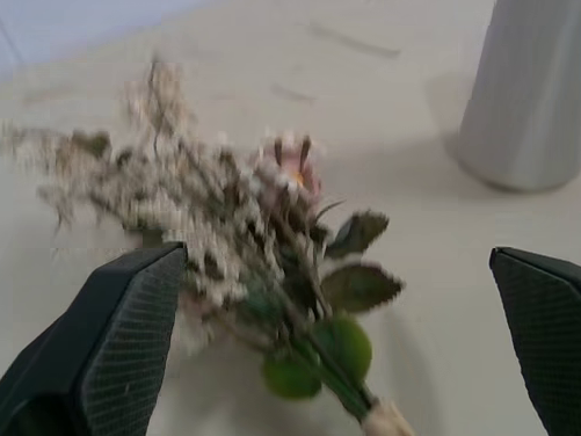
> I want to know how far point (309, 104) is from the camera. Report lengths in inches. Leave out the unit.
16.0
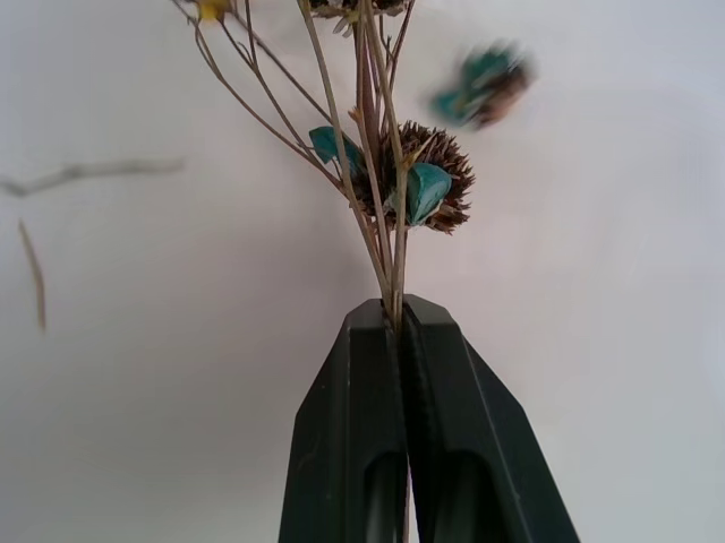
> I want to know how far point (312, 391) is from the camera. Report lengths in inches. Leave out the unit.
2.7
